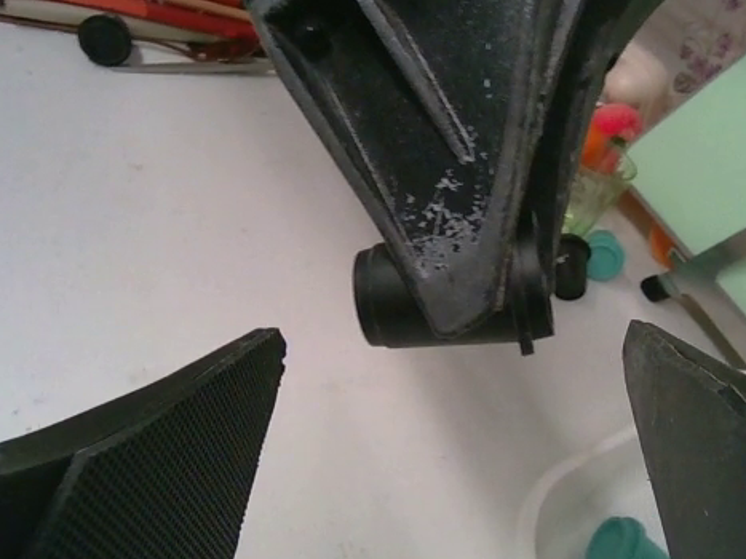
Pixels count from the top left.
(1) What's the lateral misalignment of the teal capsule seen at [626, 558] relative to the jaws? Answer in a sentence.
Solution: The side-to-side move that centers the gripper on the teal capsule seen at [626, 558] is 8.4 cm to the right.
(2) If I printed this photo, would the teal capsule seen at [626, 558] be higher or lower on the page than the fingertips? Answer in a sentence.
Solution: The teal capsule seen at [626, 558] is lower in the photo.
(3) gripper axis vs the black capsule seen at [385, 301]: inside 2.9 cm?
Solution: yes
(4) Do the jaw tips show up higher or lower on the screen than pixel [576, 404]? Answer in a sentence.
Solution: In the picture, the jaw tips appear higher than pixel [576, 404].
